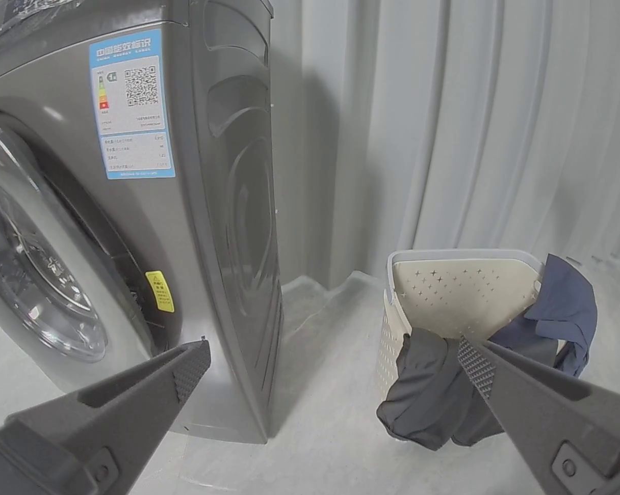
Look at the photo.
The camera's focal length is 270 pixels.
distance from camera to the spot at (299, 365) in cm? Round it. 71 centimeters
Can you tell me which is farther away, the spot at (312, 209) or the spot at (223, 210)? the spot at (312, 209)
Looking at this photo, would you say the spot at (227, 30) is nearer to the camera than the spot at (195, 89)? no
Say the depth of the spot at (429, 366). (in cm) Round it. 34 centimeters
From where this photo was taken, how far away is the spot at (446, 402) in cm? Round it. 34 centimeters
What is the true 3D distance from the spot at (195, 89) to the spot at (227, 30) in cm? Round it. 11 centimeters
